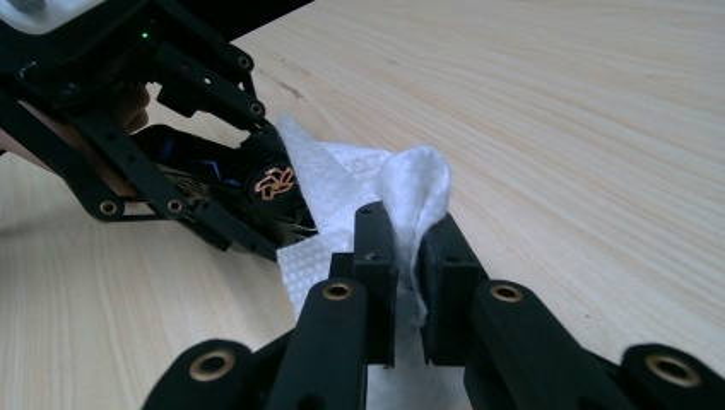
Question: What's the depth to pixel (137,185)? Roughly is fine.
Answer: 142mm

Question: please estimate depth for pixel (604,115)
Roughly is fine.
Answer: 218mm

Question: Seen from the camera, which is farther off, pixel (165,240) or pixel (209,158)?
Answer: Pixel (165,240)

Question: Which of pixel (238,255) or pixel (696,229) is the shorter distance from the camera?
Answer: Pixel (696,229)

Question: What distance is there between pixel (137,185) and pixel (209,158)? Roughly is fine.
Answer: 34mm

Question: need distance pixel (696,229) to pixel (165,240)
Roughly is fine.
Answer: 277mm

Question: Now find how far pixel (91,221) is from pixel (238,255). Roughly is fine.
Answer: 137mm

